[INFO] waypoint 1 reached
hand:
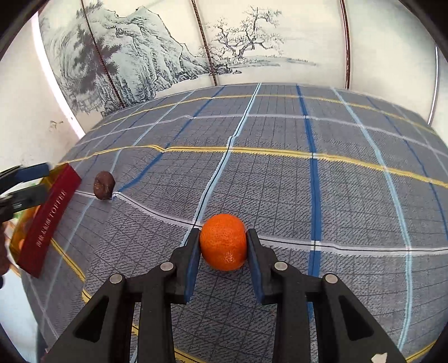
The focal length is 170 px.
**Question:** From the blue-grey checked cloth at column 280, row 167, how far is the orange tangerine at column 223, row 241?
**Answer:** 4.5 inches

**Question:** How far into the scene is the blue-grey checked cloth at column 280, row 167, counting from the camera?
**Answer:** 7.0 inches

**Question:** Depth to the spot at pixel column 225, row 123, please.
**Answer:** 10.6 inches

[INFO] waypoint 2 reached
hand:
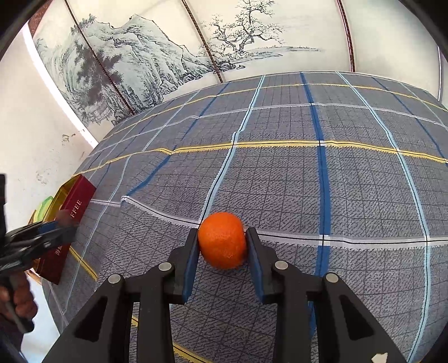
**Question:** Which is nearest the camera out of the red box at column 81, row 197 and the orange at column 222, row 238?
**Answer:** The orange

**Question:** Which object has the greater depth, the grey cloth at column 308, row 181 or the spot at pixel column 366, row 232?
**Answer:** The grey cloth at column 308, row 181

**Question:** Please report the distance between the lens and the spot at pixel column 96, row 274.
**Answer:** 6.0 inches

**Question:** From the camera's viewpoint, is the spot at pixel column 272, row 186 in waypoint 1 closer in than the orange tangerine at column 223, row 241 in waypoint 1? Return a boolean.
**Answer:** False

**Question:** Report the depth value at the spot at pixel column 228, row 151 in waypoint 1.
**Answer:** 8.4 inches

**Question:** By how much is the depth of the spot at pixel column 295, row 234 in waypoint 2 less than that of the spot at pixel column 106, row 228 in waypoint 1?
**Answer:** 0.9 inches

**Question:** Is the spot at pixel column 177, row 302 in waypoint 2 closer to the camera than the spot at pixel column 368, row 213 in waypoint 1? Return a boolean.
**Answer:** True

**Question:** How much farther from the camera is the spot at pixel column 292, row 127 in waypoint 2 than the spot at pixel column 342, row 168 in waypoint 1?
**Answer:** 1.6 inches

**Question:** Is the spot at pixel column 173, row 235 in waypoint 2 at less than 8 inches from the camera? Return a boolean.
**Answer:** True

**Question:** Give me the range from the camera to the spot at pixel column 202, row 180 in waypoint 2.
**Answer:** 7.5 inches

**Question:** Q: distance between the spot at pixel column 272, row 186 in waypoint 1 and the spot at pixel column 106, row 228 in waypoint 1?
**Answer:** 6.7 inches

